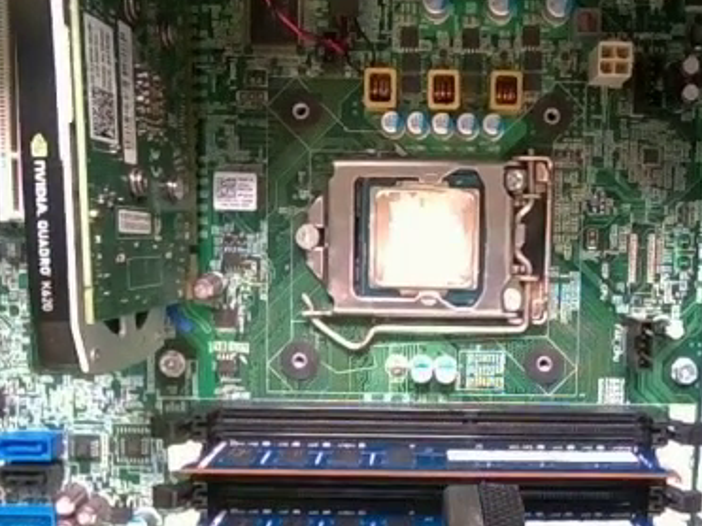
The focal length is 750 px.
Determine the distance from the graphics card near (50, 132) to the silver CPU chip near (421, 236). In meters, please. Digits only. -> 0.104
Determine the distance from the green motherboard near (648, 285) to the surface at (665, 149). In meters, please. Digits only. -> 0.041
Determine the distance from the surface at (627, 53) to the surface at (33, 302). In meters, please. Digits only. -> 0.169
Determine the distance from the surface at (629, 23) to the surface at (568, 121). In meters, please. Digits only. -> 0.034
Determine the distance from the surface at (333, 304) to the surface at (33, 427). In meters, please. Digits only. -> 0.102
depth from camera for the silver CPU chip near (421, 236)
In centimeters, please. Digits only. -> 22.2
